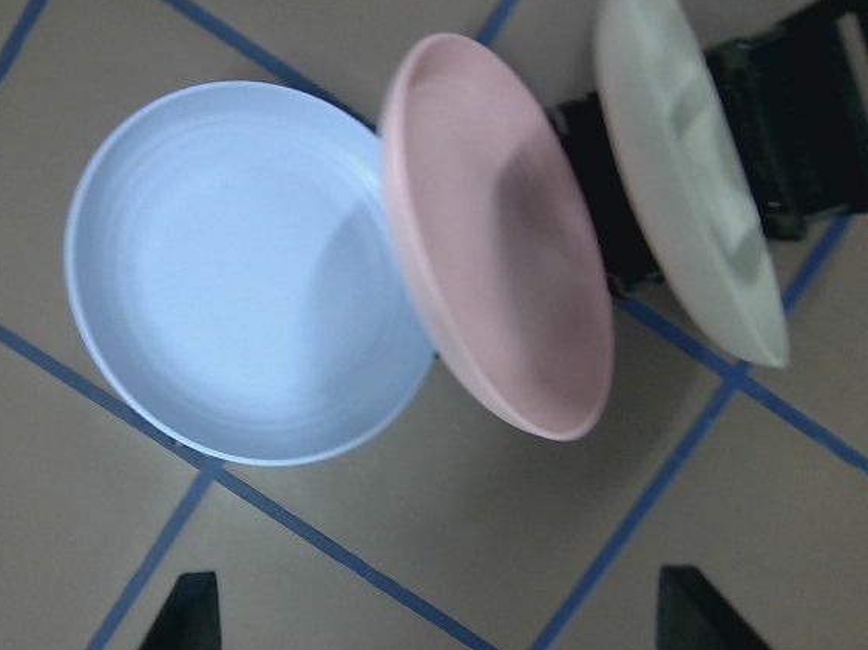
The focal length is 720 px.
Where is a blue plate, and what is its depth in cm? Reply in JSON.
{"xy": [244, 269], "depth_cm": 43.0}
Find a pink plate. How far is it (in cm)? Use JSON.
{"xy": [499, 240], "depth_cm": 38.0}
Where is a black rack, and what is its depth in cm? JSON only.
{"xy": [806, 124], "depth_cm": 41.3}
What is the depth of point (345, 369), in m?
0.429
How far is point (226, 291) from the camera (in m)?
0.431
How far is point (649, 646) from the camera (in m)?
0.460
